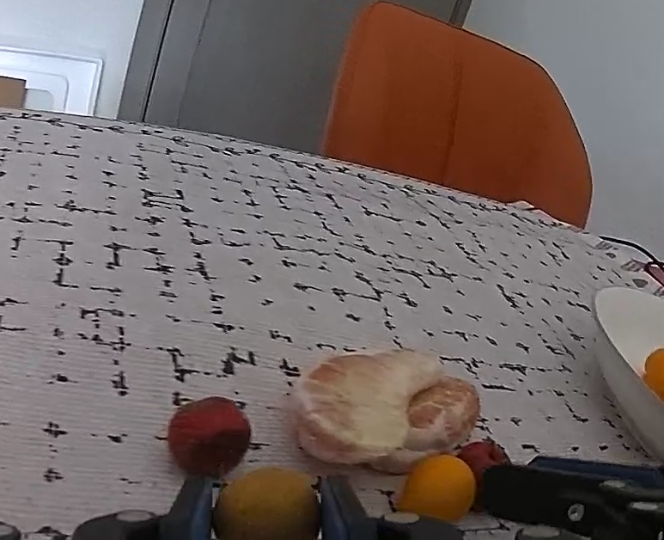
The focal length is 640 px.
Quick one: depth of the small orange near (436, 488)? (Unit: millimetres) Reply in plain English. About 196 mm from the camera.
Relative to the camera, is the surface at (164, 188) nearer than the orange chair near (458, 116)? (Y/N) Y
Report the depth value at the yellow-green round fruit near (267, 524). (Unit: millimetres) Reply in plain English. Around 124 mm.
Distance of the red fruit near (209, 435) from camera < 100 mm? (Y/N) N
Distance from the small orange near (436, 488) to the yellow-green round fruit near (267, 524)? (Unit: millimetres) Reply in plain English. ~88 mm
